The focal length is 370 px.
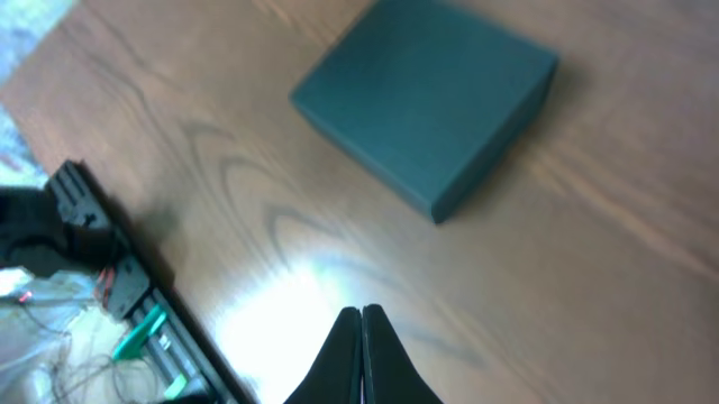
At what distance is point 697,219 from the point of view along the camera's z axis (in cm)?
32.9

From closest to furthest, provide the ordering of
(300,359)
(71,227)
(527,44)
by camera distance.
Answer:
1. (527,44)
2. (300,359)
3. (71,227)

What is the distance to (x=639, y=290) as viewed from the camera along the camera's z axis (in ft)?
1.069

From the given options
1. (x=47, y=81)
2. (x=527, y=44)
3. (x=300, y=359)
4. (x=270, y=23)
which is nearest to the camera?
(x=527, y=44)

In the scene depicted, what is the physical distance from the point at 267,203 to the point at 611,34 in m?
0.446

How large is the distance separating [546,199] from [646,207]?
86 mm

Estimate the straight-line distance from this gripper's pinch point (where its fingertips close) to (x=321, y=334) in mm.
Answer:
325

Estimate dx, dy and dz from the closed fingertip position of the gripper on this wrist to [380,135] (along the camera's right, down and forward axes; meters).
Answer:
(0.024, -0.098, 0.260)

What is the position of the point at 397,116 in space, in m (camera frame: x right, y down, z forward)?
(0.040, -0.082, 0.356)

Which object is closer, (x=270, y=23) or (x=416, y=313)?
(x=416, y=313)

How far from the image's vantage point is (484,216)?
1.262ft

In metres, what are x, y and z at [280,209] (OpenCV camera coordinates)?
(-0.095, 0.011, 0.460)

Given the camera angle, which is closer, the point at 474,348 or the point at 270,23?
the point at 474,348

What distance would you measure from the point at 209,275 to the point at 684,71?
0.577 m

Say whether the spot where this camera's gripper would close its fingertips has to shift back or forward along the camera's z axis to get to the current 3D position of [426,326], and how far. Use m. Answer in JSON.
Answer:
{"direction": "forward", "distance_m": 0.274}

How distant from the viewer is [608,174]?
1.186 feet

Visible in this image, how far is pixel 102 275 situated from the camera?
0.470 meters

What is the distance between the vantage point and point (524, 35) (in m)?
0.434

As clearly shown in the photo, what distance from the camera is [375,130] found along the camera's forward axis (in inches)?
14.09

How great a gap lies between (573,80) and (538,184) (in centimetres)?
12.9

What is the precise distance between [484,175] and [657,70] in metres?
0.208

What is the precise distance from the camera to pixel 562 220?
14.23 inches

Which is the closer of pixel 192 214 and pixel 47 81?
pixel 192 214

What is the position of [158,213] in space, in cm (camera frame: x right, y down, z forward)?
(-28.0, 1.9, 51.5)

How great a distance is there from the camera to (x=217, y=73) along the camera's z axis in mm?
565

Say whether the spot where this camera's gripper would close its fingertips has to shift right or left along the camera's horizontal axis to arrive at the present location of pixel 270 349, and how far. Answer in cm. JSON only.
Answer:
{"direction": "left", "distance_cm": 9.6}

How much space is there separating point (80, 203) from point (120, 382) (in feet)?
0.860
